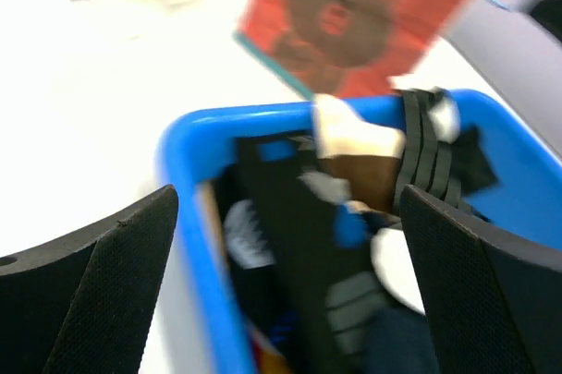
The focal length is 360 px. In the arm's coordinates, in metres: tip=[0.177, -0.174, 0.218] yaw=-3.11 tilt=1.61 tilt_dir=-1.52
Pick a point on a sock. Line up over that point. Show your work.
Sock: at (334, 288)
Where the gripper would land: (217, 339)
Error right in the picture ≈ 0.059 m
Error up in the picture ≈ 0.006 m
Picture right, in the arm's axes = (cos(yaw), sin(yaw)) = (cos(-3.11), sin(-3.11)) = (-1.000, -0.032)
Picture up, in the arm's axes = (-sin(yaw), cos(yaw)) = (0.032, -1.000)
Move = error right × picture right + error up × picture up = 0.059 × (-1.000, -0.032) + 0.006 × (0.032, -1.000) = (-0.059, -0.008) m
Goal = tip + move = (0.177, -0.174) + (-0.059, -0.008) = (0.118, -0.182) m
Distance to move = √((-0.059)² + (-0.008)²) = 0.060 m
Lined up before moving (within 0.02 m)? 0.060 ≥ 0.02, so no
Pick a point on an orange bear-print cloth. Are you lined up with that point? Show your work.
Orange bear-print cloth: at (349, 5)
Where the gripper would land: (217, 339)
Error right in the picture ≈ 0.094 m
Error up in the picture ≈ 0.354 m
Picture right, in the arm's axes = (cos(yaw), sin(yaw)) = (cos(-3.11), sin(-3.11)) = (-1.000, -0.032)
Picture up, in the arm's axes = (-sin(yaw), cos(yaw)) = (0.032, -1.000)
Move = error right × picture right + error up × picture up = 0.094 × (-1.000, -0.032) + 0.354 × (0.032, -1.000) = (-0.083, -0.357) m
Goal = tip + move = (0.177, -0.174) + (-0.083, -0.357) = (0.094, -0.531) m
Distance to move = √((-0.083)² + (-0.357)²) = 0.367 m
Lined up (within 0.02 m)? 0.367 ≥ 0.02, so no
